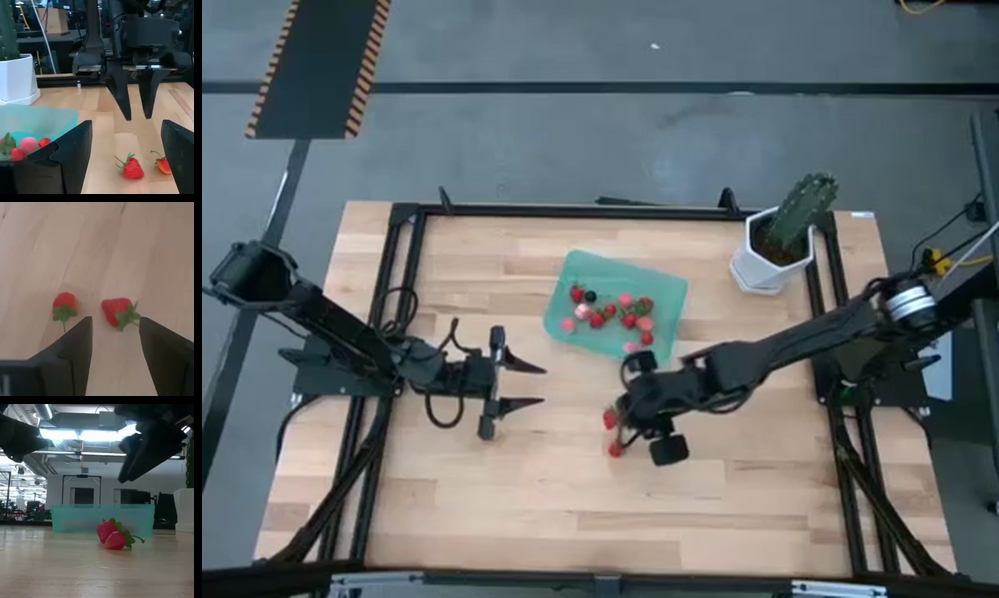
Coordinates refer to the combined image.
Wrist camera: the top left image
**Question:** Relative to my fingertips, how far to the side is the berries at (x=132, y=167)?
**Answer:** right 22 millimetres

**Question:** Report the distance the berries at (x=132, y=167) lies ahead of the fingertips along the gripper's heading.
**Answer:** roughly 123 millimetres

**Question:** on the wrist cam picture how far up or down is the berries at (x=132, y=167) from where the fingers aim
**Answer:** down 139 millimetres

